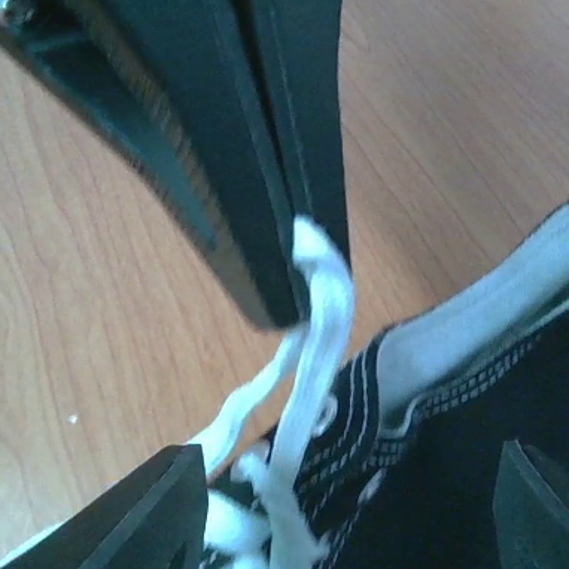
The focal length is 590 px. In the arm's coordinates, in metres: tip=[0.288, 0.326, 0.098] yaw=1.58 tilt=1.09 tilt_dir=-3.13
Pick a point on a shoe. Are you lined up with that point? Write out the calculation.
Shoe: at (350, 520)
Where the gripper would land if lowered vertically: (350, 532)
Offset right in the picture ~ 0.000 m
Offset up in the picture ~ 0.003 m
Picture right, in the arm's axes = (cos(yaw), sin(yaw)) = (cos(1.58), sin(1.58)) = (-0.009, 1.000)
Picture up, in the arm's axes = (-sin(yaw), cos(yaw)) = (-1.000, -0.009)
Move = offset right * picture right + offset up * picture up = 0.000 * (-0.009, 1.000) + 0.003 * (-1.000, -0.009) = (-0.003, 0.000) m
New position = tip + move = (0.288, 0.326) + (-0.003, 0.000) = (0.285, 0.326) m
Length of the move = sqrt((-0.003)**2 + 0.000**2) = 0.003 m
Lined up (within 0.02 m)? 0.003 < 0.02, so yes
